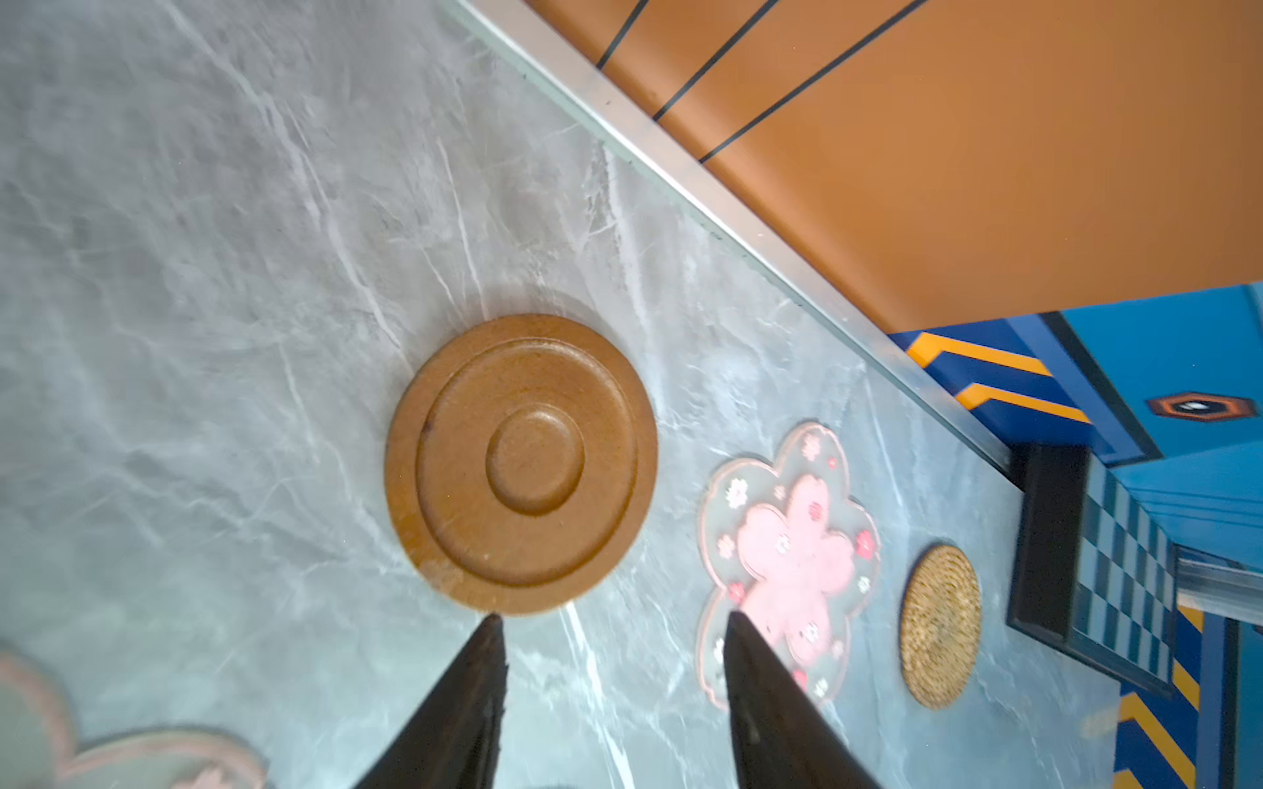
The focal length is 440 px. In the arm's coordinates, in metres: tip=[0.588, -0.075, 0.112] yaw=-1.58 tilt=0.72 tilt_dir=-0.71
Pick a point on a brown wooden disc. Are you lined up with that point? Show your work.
Brown wooden disc: at (521, 461)
Where the gripper would land, going straight down: (499, 543)
Offset right in the image ≈ 0.008 m
Offset up in the image ≈ 0.028 m
Image right, in the arm's axes = (cos(yaw), sin(yaw)) = (cos(-1.58), sin(-1.58)) = (-0.009, -1.000)
Image up, in the arm's axes = (-sin(yaw), cos(yaw)) = (1.000, -0.009)
Move = offset right × image right + offset up × image up = 0.008 × (-0.009, -1.000) + 0.028 × (1.000, -0.009) = (0.028, -0.008) m
Goal = tip + move = (0.588, -0.075) + (0.028, -0.008) = (0.616, -0.083) m
Length of the move = √(0.028² + (-0.008)²) = 0.029 m
Lined up (within 0.02 m)? 0.029 ≥ 0.02, so no
